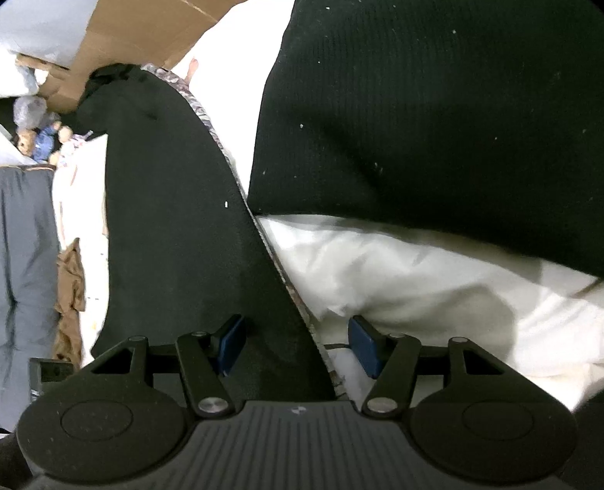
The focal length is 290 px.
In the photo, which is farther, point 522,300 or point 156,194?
point 156,194

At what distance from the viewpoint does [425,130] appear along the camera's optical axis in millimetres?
77

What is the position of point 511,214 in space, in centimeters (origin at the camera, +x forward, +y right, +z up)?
(6.9, 6.2, 1.0)

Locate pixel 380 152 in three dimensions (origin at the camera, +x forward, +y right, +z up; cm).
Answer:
(9.2, 2.7, 3.2)

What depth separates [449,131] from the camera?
0.238 ft

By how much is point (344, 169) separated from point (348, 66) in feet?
0.14

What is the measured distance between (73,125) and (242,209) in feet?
3.37

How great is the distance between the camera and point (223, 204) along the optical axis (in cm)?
18.0

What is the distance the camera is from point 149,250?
10.47 inches

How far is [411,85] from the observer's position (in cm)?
7.6

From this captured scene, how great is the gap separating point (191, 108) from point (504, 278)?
262 millimetres

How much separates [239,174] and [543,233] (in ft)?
0.63

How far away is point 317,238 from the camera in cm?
15.4

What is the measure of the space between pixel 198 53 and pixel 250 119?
0.640ft

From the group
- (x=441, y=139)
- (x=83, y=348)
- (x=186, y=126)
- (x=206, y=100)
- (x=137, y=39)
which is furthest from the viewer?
(x=83, y=348)

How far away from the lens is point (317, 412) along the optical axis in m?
0.06

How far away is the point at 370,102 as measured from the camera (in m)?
0.09

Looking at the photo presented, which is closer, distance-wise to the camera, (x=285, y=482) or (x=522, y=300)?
(x=285, y=482)

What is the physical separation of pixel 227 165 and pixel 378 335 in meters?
0.14

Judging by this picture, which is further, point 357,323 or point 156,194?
point 156,194

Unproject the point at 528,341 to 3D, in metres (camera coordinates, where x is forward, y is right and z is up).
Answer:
(0.080, 0.088, -0.036)

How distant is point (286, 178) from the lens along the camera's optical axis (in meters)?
0.14

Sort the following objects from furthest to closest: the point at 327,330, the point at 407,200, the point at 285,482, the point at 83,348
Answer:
the point at 83,348 → the point at 327,330 → the point at 407,200 → the point at 285,482
